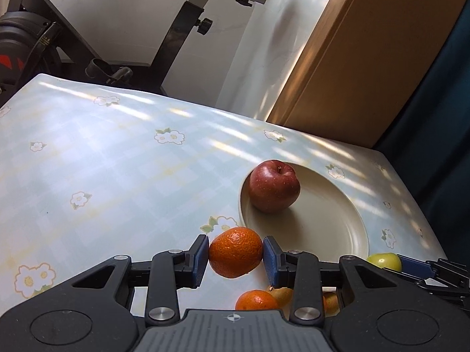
Holding which one near the lens would let the robot see less of the scene, the tangerine near <236, 251> or the red apple?
the red apple

When sorting by increasing size, is it an error if the red apple comes later than the tangerine near <236, 251>?
no

